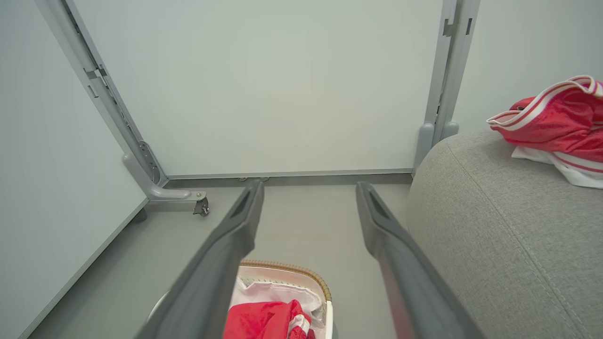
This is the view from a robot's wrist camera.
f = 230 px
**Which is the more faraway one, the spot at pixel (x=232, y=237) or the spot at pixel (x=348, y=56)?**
The spot at pixel (x=348, y=56)

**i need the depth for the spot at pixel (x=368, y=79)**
62.6 centimetres

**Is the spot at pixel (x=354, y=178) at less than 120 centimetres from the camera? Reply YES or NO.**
YES

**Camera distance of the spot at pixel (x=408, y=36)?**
55.4 centimetres

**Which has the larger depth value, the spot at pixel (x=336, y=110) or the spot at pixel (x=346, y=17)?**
The spot at pixel (x=336, y=110)

